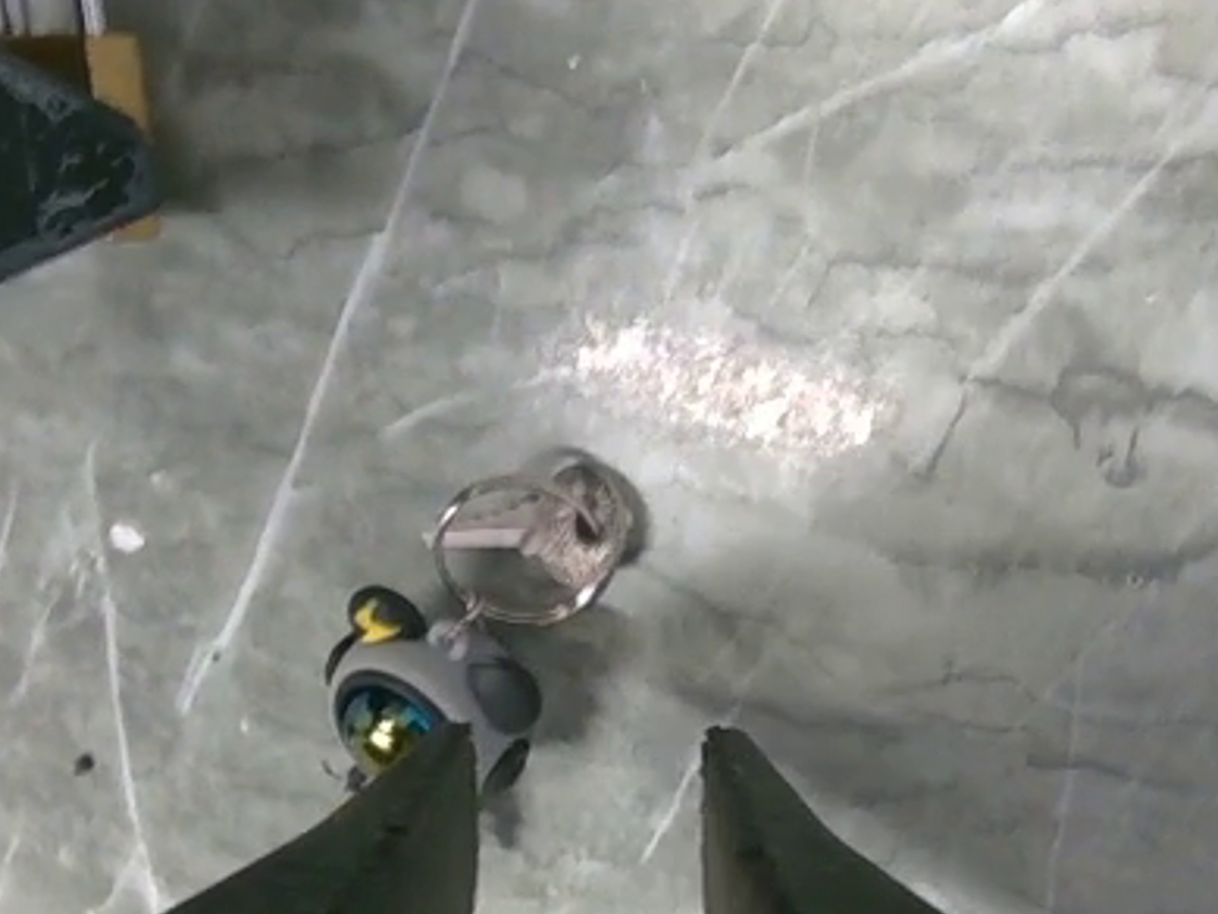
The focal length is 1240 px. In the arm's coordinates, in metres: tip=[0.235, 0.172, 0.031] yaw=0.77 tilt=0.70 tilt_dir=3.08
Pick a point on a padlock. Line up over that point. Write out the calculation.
Padlock: at (95, 57)
Where the gripper would land: (671, 687)
Gap right in the image ≈ -0.075 m
Gap up in the image ≈ 0.079 m
Image right, in the arm's axes = (cos(yaw), sin(yaw)) = (cos(0.77), sin(0.77)) = (0.718, 0.696)
Image up, in the arm's axes = (-sin(yaw), cos(yaw)) = (-0.696, 0.718)
Move = gap right * image right + gap up * image up = -0.075 * (0.718, 0.696) + 0.079 * (-0.696, 0.718) = (-0.109, 0.005) m
Target = tip + move = (0.235, 0.172) + (-0.109, 0.005) = (0.126, 0.177) m
Length of the move = sqrt((-0.109)^2 + 0.005^2) = 0.109 m
Lined up to begin with (within 0.02 m)? 0.109 >= 0.02, so no
